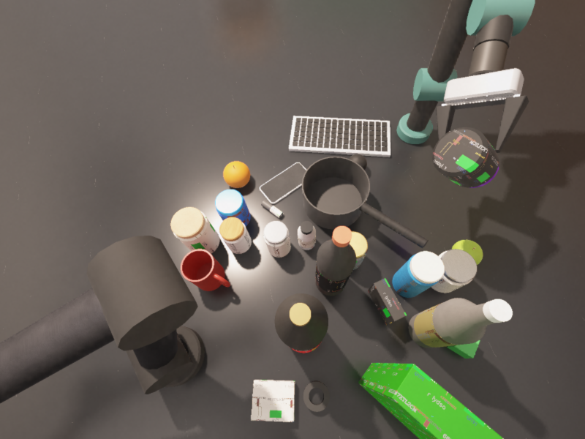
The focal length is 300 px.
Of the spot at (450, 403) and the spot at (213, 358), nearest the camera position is the spot at (450, 403).
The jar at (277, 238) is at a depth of 0.693 m.
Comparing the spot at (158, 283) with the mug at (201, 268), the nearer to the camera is the spot at (158, 283).
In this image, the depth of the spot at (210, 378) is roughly 0.674 m.
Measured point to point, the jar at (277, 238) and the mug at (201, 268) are 0.232 m apart.
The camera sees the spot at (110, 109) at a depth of 1.040 m.
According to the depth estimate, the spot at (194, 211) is 0.701 m from the camera.
